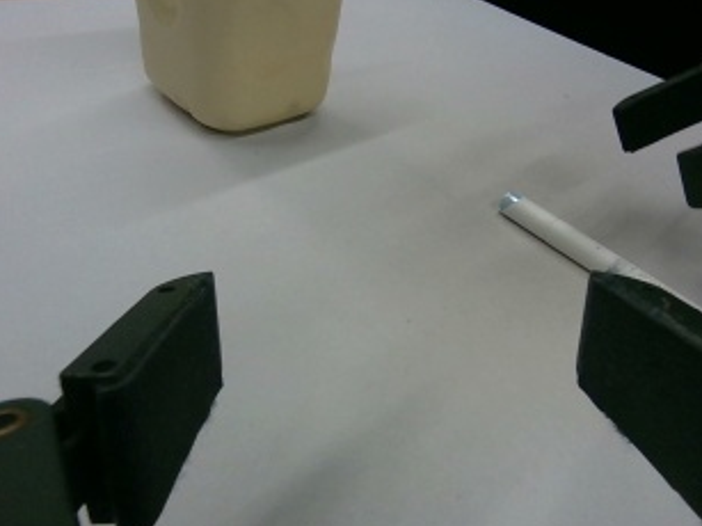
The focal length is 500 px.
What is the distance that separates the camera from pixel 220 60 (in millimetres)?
227

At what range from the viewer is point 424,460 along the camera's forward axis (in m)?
0.148

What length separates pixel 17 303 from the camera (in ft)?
0.539

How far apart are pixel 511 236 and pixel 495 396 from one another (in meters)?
0.097

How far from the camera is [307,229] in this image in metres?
0.219

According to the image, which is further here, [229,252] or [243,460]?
[229,252]

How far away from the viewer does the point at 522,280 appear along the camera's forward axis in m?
0.219

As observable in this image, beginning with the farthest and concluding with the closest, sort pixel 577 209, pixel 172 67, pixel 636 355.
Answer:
pixel 577 209 > pixel 172 67 > pixel 636 355

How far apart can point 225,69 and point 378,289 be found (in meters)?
0.125

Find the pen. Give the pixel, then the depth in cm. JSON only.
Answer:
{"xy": [565, 234], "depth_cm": 23.3}

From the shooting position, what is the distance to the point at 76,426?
0.066m

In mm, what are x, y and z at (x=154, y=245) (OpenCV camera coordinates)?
(-77, -7, 195)

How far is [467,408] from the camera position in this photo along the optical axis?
0.542ft

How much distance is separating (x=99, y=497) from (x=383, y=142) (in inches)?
9.79

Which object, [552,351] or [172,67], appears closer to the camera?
[552,351]

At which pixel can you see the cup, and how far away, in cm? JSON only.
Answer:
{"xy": [241, 51], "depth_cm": 22.6}

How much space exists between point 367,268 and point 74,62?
225 mm

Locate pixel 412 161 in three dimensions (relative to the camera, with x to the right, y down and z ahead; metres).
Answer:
(0.035, -0.057, 0.280)

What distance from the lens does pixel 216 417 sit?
0.483 feet
